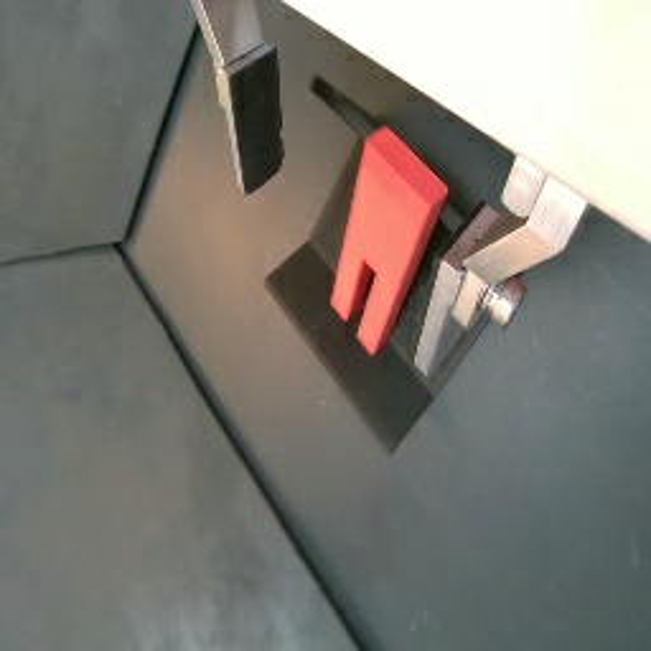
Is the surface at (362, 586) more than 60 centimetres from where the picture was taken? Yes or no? no
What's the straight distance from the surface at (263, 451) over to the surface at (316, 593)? 9.3 centimetres
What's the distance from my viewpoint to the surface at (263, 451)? 33.5 centimetres
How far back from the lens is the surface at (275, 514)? 32.4 centimetres
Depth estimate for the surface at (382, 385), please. 25.0 centimetres
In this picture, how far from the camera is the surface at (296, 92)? 28.9 centimetres
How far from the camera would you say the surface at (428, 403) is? 24.8 centimetres
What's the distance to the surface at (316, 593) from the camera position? 30.3 centimetres
